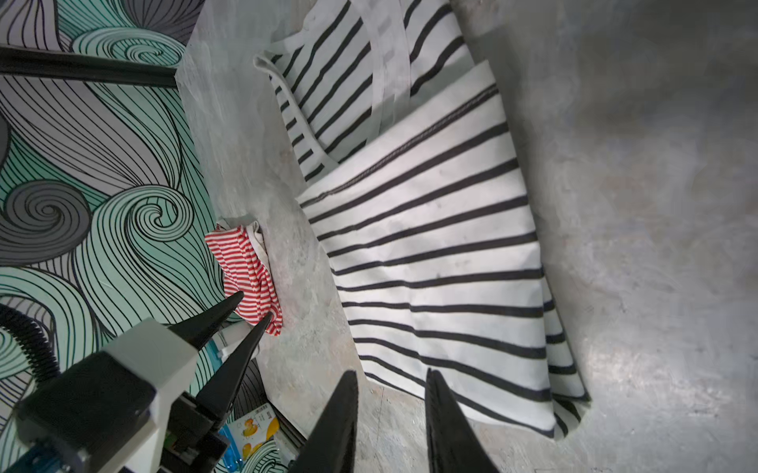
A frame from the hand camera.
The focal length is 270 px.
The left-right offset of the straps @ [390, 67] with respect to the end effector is 0.4cm right.
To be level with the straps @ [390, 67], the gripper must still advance 15.1cm.
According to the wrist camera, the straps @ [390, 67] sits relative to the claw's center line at 10.0cm up.
